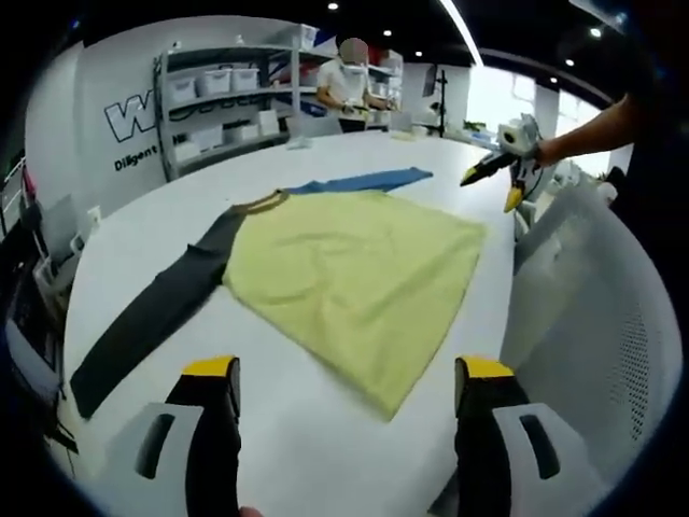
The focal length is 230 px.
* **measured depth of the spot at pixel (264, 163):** 79 centimeters
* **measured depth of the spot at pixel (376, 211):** 41 centimeters
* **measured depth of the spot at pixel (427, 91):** 172 centimeters
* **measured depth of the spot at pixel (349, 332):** 21 centimeters
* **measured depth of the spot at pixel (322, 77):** 140 centimeters
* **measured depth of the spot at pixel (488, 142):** 252 centimeters
